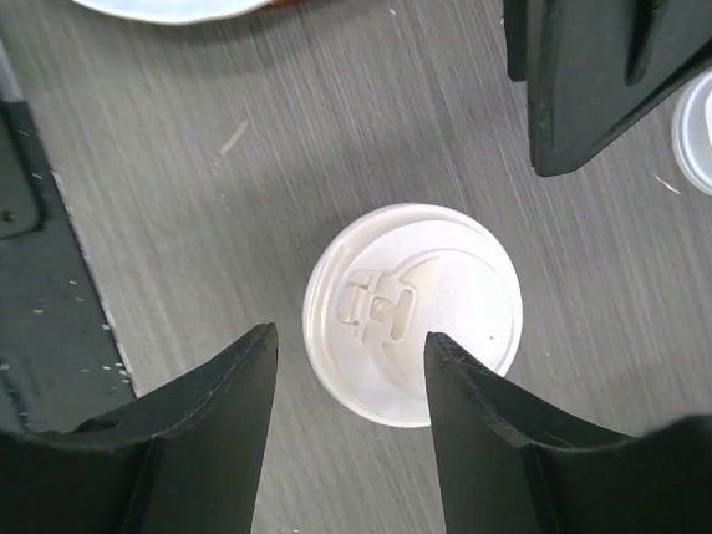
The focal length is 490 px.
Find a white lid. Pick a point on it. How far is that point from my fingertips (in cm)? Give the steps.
Where the fingertips would meet: at (348, 343), depth: about 14.9 cm
White lid: at (415, 269), depth: about 18.0 cm
Ahead = object depth - fingertip depth = 18.0 - 14.9 = 3.1 cm
Right of the fingertips: about 2.4 cm
Down from the fingertips: about -2.4 cm
Total distance = sqrt(ahead^2 + right^2 + down^2) = sqrt(3.1^2 + 2.4^2 + (-2.4)^2) = 4.6 cm
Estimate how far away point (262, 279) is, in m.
0.290
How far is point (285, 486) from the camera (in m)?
0.297
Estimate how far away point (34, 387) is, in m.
0.268
